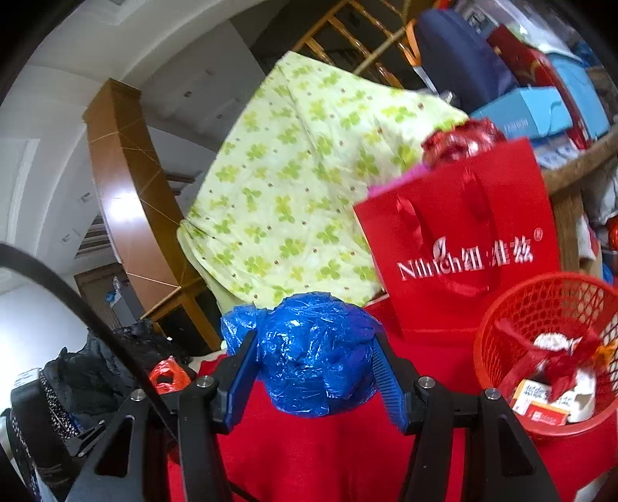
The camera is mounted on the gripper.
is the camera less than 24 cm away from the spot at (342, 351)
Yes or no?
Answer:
yes
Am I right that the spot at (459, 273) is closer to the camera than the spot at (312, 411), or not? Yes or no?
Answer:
no
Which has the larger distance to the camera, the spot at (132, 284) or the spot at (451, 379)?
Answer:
the spot at (132, 284)
